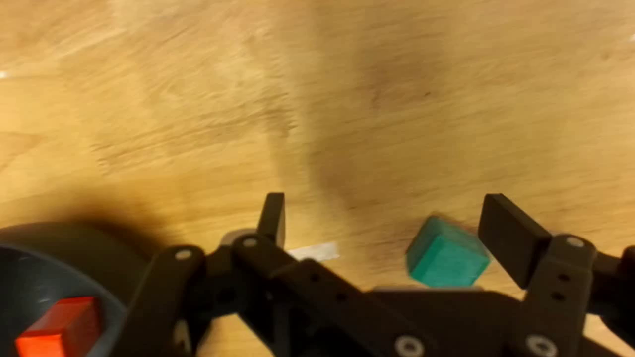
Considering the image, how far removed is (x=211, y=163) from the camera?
0.749 ft

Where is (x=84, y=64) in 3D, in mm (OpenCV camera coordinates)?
(-140, -69, 217)

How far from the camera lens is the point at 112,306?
276 millimetres

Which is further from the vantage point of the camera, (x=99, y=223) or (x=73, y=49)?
(x=99, y=223)

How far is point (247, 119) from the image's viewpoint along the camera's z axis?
21.5 centimetres

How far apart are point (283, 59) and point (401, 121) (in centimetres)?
7.4

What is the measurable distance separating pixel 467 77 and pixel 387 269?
0.126 m

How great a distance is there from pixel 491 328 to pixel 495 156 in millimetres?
142

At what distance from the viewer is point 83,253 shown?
0.200 meters

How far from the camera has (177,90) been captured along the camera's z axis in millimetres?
215

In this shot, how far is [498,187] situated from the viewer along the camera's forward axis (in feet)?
0.686

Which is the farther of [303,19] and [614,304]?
[303,19]

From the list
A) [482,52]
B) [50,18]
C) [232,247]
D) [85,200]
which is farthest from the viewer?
[85,200]

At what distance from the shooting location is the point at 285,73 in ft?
0.665

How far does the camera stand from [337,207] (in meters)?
0.227

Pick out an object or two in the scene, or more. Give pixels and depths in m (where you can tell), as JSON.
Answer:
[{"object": "bowl", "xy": [84, 250], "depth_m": 0.202}, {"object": "strip", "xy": [318, 251]}]

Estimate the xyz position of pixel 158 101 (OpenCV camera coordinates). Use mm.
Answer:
(-96, -47, 219)

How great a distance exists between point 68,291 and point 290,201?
19.3 centimetres
